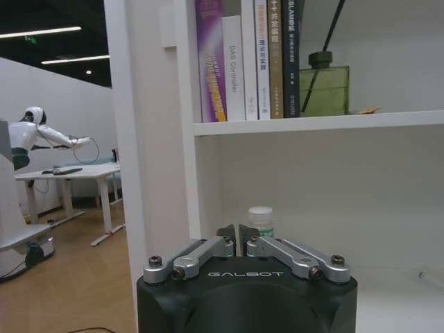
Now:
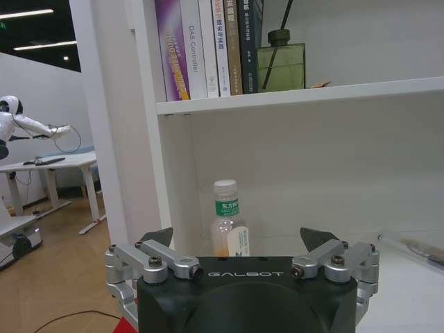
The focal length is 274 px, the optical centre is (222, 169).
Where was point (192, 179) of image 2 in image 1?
[219, 201]
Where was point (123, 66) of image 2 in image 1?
[154, 84]
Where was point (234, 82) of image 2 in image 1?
[274, 104]
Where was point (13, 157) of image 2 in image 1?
[33, 165]
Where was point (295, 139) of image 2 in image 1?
[329, 164]
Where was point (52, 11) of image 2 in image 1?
[80, 28]
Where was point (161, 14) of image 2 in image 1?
[202, 33]
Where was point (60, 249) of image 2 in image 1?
[72, 260]
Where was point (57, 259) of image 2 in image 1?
[68, 270]
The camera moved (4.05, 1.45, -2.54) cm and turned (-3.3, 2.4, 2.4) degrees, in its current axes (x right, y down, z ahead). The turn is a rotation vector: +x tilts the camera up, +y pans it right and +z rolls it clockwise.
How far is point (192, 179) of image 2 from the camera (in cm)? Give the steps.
In image 1: (219, 201)
Lens distortion: small
Without the rotation = (219, 201) rotated by (3.3, -2.4, -2.4) degrees = (209, 185)
Disparity in x = 209 − 192 = 17 px
Pixels from centre = 209 − 222 = -13 px
Depth = (focal length × move right − pixels from centre × move ahead) ÷ disparity = (274 × 4.05 − (-13) × (-2.54)) ÷ 17 = (1109.7 − 33.02) ÷ 17 = 1076.68 ÷ 17 = 63.3 cm
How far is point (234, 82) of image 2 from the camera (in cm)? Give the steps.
In image 1: (274, 104)
Lens distortion: small
Without the rotation = (274, 104) rotated by (3.3, -2.4, -2.4) degrees = (260, 86)
Disparity in x = 260 − 234 = 26 px
Pixels from centre = 260 − 222 = 38 px
Depth = (focal length × move right − pixels from centre × move ahead) ÷ disparity = (274 × 4.05 − 38 × (-2.54)) ÷ 26 = (1109.7 − (-96.52)) ÷ 26 = 1206.22 ÷ 26 = 46.4 cm
